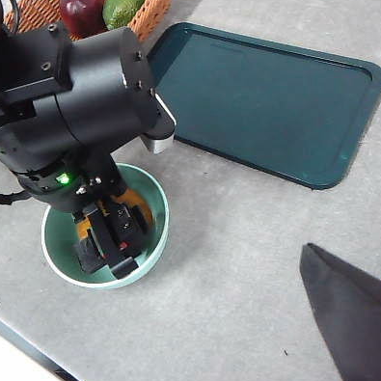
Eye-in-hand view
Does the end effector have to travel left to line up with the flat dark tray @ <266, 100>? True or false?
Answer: false
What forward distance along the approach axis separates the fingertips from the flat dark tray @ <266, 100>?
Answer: Still 14.3 inches.
